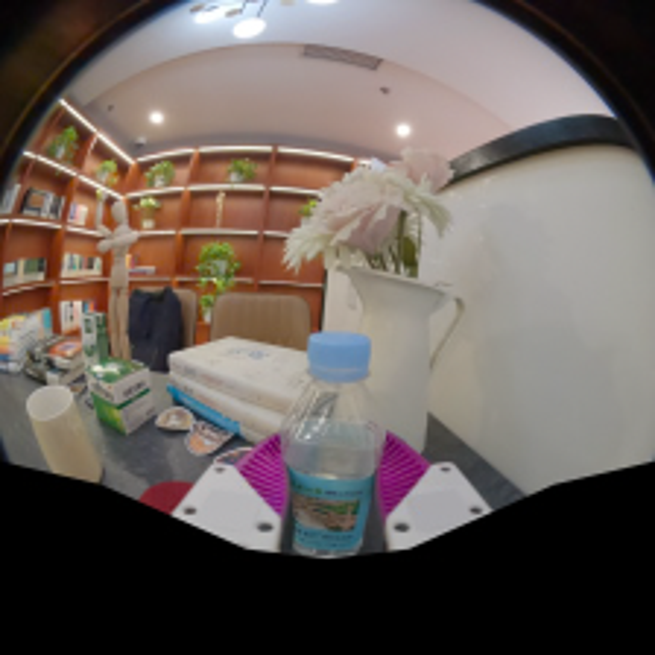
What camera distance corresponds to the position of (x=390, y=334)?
24.5 centimetres

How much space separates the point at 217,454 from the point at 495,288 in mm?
393

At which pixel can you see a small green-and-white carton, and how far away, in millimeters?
(124, 399), 227 millimeters

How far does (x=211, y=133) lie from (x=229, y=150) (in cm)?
29.4

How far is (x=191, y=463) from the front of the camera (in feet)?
0.729

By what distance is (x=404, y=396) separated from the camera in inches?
9.68

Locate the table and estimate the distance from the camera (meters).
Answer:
[162,469], 0.196 meters

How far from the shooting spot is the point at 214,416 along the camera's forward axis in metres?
0.297

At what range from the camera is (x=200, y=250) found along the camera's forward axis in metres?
2.085

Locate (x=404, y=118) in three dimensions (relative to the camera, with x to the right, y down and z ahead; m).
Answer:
(0.611, -1.673, 1.457)

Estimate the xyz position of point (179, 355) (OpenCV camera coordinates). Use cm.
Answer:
(-22.8, 4.5, 34.1)

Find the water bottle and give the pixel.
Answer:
(331, 454)

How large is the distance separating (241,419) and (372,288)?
0.694 ft

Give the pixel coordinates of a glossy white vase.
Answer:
(419, 328)

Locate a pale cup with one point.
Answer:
(62,431)

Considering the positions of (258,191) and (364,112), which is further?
(258,191)

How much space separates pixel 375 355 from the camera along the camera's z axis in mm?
252

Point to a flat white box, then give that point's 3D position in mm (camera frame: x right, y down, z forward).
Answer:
[241,375], at (-109, 61, 299)

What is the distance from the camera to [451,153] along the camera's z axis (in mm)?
1789

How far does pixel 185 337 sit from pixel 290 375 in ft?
2.662

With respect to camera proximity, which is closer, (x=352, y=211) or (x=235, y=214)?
(x=352, y=211)

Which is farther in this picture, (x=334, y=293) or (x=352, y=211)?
(x=334, y=293)

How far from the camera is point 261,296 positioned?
0.988 metres
